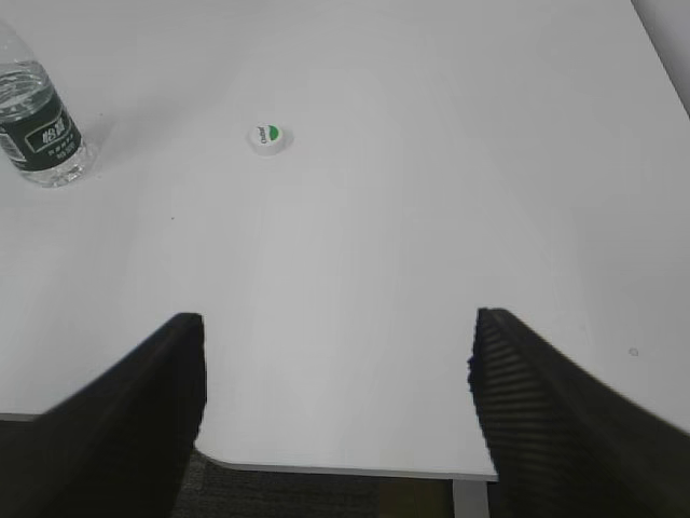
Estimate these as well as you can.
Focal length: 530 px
<question>need width of the white cap near (266, 139)</question>
<answer>Around 3.3 centimetres.</answer>
<question>Please tell me the depth of the white cap near (266, 139) as seen from the camera.</question>
<answer>Around 46.8 centimetres.</answer>
<question>Say the depth of the bottle near (41, 140).</question>
<answer>Around 40.5 centimetres.</answer>
